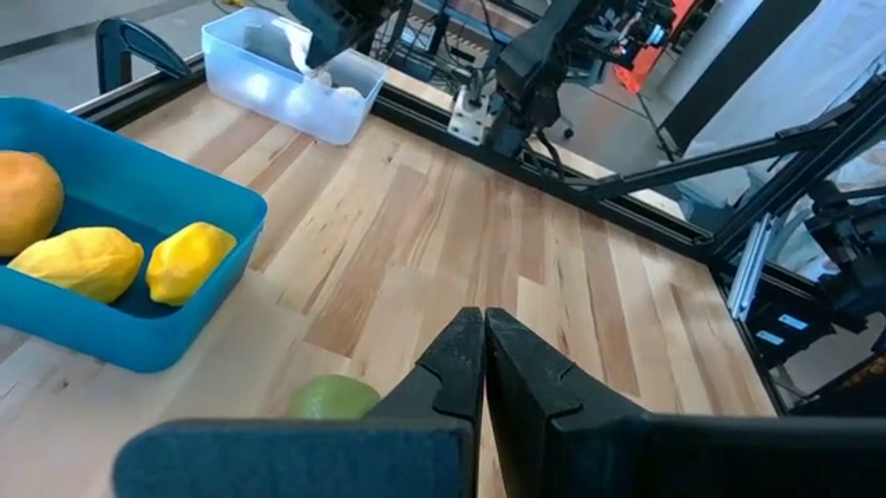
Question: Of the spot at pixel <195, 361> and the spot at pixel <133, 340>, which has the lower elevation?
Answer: spot at pixel <195, 361>

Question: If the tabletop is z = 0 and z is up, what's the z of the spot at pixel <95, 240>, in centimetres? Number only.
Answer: 4.8

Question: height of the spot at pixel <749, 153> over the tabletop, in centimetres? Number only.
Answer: 16.4

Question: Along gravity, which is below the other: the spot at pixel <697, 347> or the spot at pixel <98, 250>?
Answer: spot at pixel <697, 347>

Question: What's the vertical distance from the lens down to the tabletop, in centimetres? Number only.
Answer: 28.8

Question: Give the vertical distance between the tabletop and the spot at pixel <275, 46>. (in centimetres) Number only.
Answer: 2.9

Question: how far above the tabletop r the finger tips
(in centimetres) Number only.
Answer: 21.0

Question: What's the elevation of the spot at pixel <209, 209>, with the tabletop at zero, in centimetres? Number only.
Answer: 4.1

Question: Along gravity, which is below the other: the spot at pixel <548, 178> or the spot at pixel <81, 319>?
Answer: spot at pixel <548, 178>

